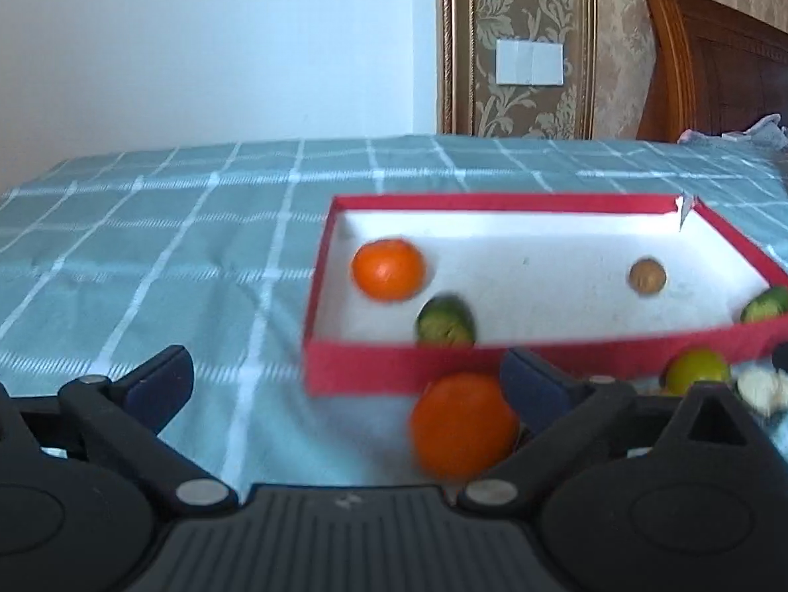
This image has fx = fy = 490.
Q1. Determine whether the orange located at (388,270) is narrower than 8 cm.
A1. yes

Q2. camera to the orange located at (388,270) distance pls
Tell me briefly.
A2. The camera is 28.1 cm from the orange located at (388,270).

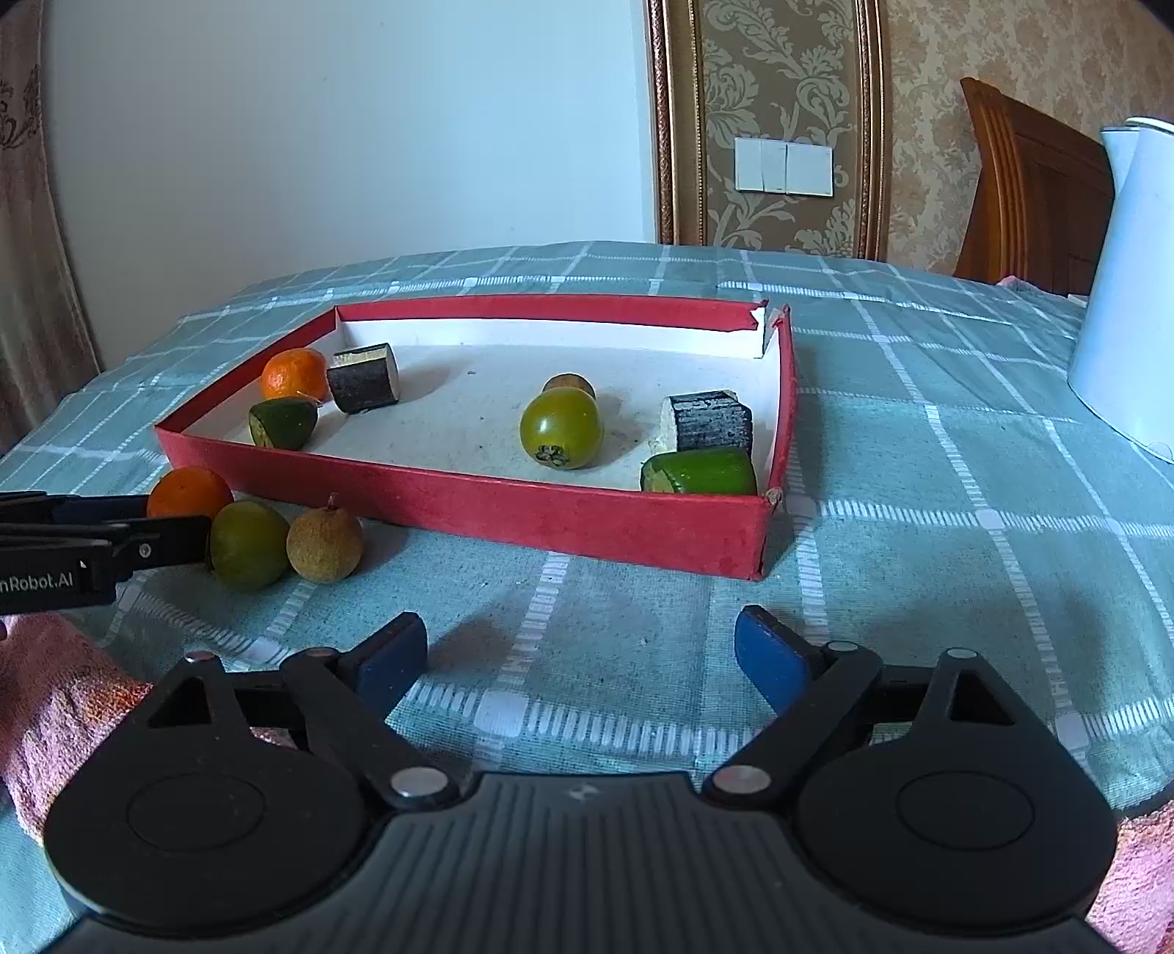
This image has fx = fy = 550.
Q3. Determine whether the green round fruit located at (560,428) is narrower than 2 cm.
A3. no

Q4. camera to the red tray distance pls
Tell me briefly.
A4. The camera is 33.8 cm from the red tray.

